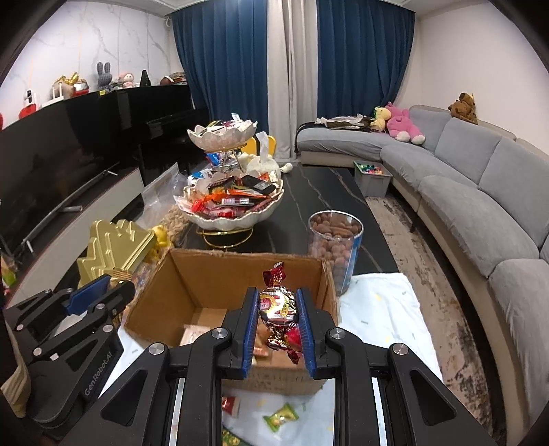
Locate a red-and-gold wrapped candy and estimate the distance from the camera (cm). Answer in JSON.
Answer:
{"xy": [278, 309], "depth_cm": 10.5}

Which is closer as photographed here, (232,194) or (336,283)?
(336,283)

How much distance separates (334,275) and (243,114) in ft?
7.970

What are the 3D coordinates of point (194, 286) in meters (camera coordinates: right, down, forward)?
(-0.140, 0.085, 0.330)

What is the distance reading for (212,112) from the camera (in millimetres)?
2193

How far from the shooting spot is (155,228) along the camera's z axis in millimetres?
466

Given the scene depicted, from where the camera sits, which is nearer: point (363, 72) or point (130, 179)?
point (130, 179)

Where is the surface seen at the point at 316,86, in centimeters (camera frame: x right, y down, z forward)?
(45.1, -175.8, 200.7)

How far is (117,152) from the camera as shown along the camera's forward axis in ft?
4.318

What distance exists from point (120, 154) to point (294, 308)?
1.991m

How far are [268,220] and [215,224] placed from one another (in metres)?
0.209

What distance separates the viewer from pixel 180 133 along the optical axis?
5.708 feet

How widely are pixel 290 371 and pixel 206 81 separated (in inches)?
111.34

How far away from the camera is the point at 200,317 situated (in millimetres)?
350

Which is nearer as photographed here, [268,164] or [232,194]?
[232,194]

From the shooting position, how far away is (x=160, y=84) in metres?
1.689

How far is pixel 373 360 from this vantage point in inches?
2.47

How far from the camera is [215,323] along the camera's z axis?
1.114 ft
